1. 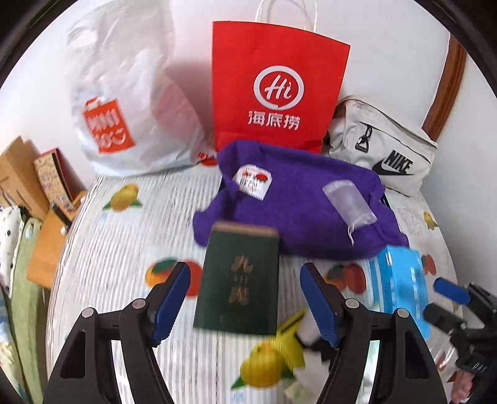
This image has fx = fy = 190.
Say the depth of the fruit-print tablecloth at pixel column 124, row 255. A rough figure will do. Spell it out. twenty-four centimetres
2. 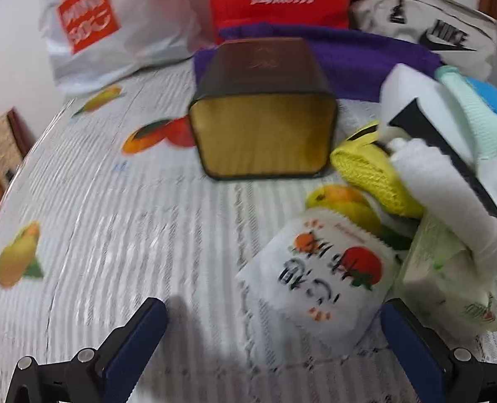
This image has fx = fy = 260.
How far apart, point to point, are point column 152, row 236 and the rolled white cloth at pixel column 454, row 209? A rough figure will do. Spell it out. sixteen centimetres
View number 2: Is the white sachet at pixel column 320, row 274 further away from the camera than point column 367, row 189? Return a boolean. false
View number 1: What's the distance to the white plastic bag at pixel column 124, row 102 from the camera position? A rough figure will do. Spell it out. nineteen centimetres
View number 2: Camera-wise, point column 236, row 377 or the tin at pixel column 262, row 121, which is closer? point column 236, row 377
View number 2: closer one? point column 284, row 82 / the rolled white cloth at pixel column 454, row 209 the rolled white cloth at pixel column 454, row 209
